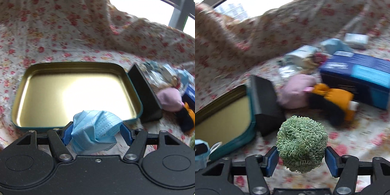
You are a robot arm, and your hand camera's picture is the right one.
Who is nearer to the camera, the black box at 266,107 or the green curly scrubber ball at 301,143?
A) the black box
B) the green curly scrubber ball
B
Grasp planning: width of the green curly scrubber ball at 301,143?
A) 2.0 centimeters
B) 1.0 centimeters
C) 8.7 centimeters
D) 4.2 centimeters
D
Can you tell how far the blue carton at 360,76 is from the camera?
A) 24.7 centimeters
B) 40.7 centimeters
A
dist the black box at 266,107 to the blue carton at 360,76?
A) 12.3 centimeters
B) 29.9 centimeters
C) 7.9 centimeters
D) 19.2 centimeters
D
